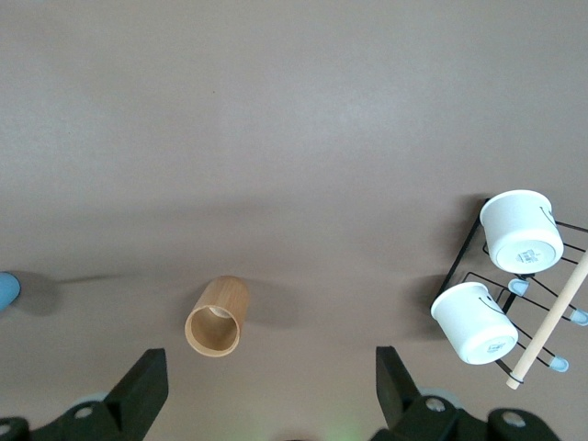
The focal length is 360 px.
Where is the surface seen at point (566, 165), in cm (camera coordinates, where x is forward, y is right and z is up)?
(59.3, 45.5, 9.5)

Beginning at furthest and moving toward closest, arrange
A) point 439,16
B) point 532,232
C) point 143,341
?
1. point 143,341
2. point 439,16
3. point 532,232

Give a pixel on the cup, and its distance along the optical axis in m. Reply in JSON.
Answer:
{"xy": [8, 288], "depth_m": 0.586}

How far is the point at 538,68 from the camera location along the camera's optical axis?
0.559 metres

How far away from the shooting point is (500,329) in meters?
0.488

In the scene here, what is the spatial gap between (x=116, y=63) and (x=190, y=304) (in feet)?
1.358

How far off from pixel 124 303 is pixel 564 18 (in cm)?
85.8

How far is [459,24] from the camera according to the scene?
1.782 feet

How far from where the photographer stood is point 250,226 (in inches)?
23.94

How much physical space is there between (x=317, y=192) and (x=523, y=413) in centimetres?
51.2

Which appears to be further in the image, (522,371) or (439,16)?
(439,16)

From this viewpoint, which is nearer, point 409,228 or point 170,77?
point 170,77

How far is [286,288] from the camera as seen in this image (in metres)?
0.633

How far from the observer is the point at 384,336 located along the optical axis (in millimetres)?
656

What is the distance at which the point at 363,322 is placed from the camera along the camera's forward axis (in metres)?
0.649

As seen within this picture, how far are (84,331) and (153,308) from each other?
5.44 inches

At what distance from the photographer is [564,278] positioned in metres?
0.630

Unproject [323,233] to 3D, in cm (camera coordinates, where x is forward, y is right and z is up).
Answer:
(61.3, 4.8, -2.0)
